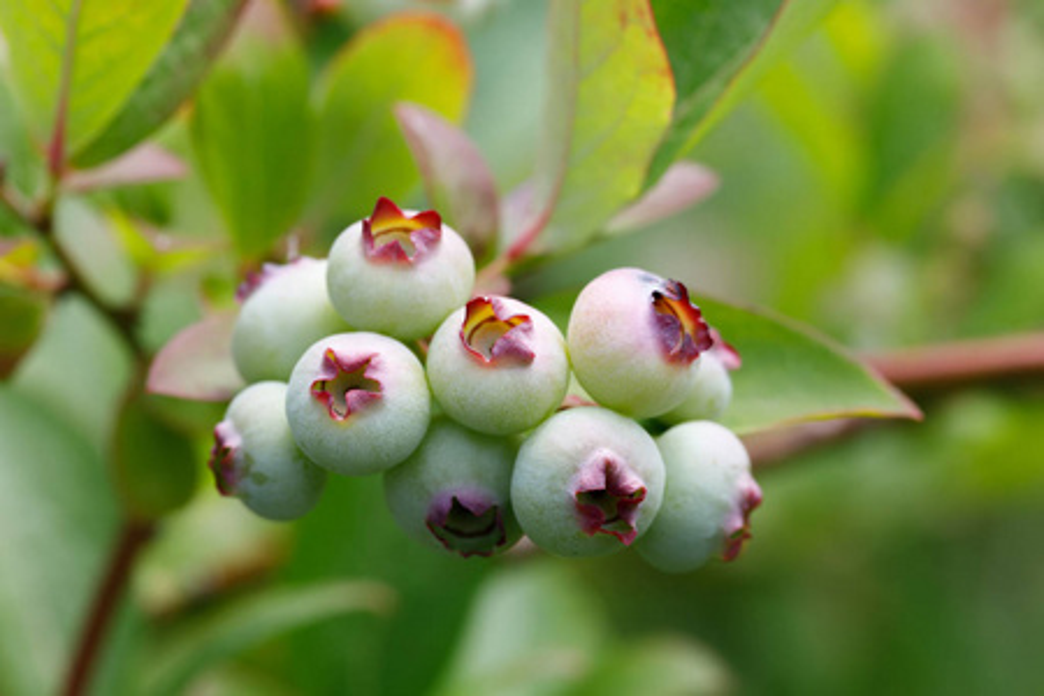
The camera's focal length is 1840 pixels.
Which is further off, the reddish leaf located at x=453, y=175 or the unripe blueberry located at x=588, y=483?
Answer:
reddish leaf
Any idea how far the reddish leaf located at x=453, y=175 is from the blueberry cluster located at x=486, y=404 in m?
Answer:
0.035
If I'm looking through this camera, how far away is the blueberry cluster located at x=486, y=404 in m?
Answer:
0.125
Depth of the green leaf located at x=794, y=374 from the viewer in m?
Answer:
0.147
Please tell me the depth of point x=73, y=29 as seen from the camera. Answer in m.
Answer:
0.151
